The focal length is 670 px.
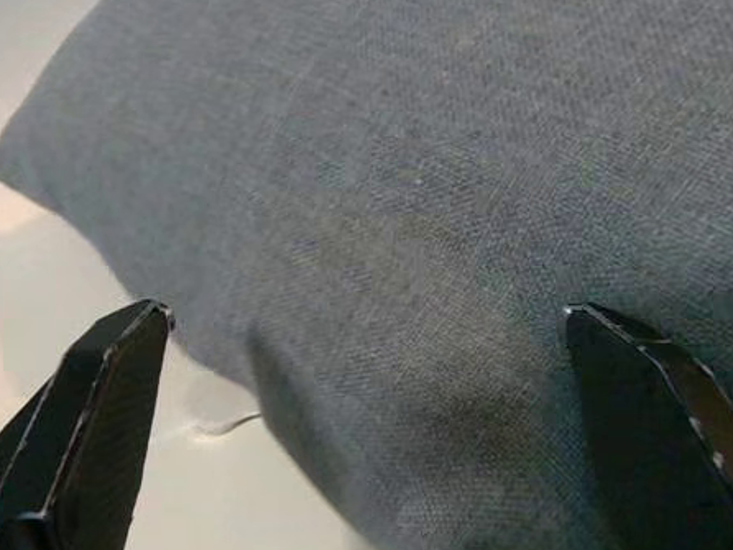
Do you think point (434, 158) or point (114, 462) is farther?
point (434, 158)

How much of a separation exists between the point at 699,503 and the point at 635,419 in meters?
0.015

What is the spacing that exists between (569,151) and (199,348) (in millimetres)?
101

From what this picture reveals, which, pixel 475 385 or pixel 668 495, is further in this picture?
pixel 475 385

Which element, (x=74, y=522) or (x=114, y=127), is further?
(x=114, y=127)

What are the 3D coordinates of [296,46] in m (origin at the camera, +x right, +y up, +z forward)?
(-0.016, 0.053, 0.151)

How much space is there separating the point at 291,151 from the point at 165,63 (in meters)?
0.069

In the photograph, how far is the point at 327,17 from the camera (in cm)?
14.9

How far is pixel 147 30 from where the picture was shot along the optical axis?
0.659ft

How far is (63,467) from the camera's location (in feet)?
0.237

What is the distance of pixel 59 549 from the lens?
70mm

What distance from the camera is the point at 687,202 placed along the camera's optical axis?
10.1cm

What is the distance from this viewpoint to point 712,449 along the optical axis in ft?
0.256

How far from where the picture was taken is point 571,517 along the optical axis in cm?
10.8

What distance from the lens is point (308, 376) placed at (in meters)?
0.136

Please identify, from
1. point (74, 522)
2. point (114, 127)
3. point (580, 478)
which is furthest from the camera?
point (114, 127)

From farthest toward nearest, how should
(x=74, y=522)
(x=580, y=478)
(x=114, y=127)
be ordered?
1. (x=114, y=127)
2. (x=580, y=478)
3. (x=74, y=522)

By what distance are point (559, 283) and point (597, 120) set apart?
0.027 meters

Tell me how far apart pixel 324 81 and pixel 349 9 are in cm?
1.9

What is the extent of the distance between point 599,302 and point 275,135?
3.04 inches

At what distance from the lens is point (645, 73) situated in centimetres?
10.8

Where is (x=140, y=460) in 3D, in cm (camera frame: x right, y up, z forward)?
(-3.3, -2.7, 9.6)

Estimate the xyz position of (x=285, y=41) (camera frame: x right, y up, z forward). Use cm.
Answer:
(-1.9, 5.5, 15.4)
